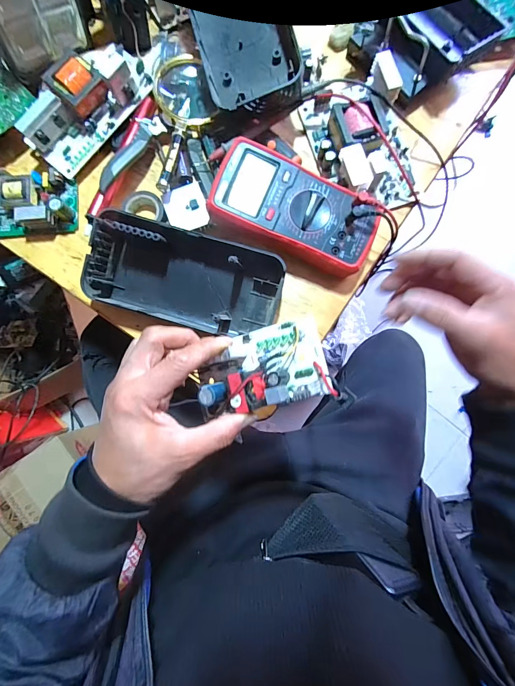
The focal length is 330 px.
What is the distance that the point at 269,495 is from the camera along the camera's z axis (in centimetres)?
43.4

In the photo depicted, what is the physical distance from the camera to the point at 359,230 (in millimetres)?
357

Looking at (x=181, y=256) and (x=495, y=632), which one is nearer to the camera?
(x=495, y=632)

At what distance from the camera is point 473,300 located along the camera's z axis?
269 mm

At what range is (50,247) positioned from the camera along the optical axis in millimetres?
398

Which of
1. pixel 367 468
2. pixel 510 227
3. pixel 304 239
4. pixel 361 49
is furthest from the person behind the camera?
pixel 510 227

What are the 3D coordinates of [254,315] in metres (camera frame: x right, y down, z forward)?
(-0.003, -0.032, 0.380)

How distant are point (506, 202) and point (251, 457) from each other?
1092 mm

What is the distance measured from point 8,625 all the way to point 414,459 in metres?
0.522

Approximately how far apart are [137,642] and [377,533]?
0.859 ft

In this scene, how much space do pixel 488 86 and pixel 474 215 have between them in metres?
0.693

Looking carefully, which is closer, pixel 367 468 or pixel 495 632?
pixel 495 632

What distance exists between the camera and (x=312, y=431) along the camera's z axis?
522 mm

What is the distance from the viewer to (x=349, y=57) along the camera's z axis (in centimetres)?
41.4

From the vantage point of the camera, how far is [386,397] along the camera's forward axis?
1.849 feet

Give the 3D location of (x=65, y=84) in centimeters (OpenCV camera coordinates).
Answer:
(-21.1, -28.5, 35.8)

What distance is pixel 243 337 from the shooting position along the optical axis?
0.295 m

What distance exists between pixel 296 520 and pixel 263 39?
0.552 meters

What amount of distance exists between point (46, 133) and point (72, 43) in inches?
5.35

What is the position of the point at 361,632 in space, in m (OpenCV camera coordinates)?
(0.075, 0.209, 0.235)

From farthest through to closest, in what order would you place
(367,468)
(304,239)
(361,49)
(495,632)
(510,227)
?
(510,227) > (367,468) > (361,49) > (304,239) > (495,632)

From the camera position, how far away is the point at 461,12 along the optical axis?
0.390 meters

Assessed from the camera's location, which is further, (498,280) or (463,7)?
(463,7)
